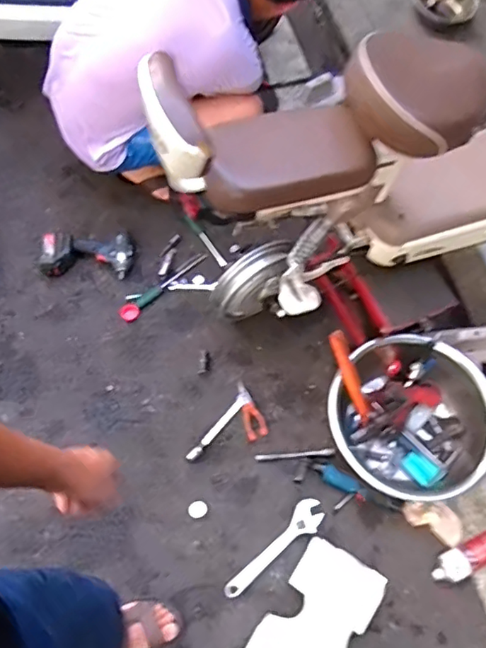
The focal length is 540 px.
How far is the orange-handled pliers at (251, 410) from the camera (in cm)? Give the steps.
Edges: (240, 382), (255, 441)
Actual span across the line of sight ≈ 16.4 cm
Span in pixels = sqrt((255 - 240)^2 + (441 - 382)^2) = 61 px
Distance = focal length * actual span / span in pixels = 540 * 16.4 / 61 = 145.2 cm
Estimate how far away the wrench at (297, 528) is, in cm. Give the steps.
Edges: (319, 501), (232, 598)
Actual span across the line of sight ≈ 31.6 cm
Span in pixels = sqrt((319 - 232)^2 + (598 - 501)^2) = 130 px
Distance = focal length * actual span / span in pixels = 540 * 31.6 / 130 = 131.3 cm
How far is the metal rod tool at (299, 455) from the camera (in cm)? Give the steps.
Edges: (254, 458), (335, 452)
Actual span across the line of sight ≈ 21.0 cm
Span in pixels = sqrt((335 - 254)^2 + (458 - 452)^2) = 81 px
Distance = focal length * actual span / span in pixels = 540 * 21.0 / 81 = 140.0 cm
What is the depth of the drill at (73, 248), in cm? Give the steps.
Edges: (39, 256), (135, 255)
Actual span across the line of sight ≈ 27.0 cm
Span in pixels = sqrt((135 - 39)^2 + (256 - 255)^2) = 96 px
Distance = focal length * actual span / span in pixels = 540 * 27.0 / 96 = 151.9 cm
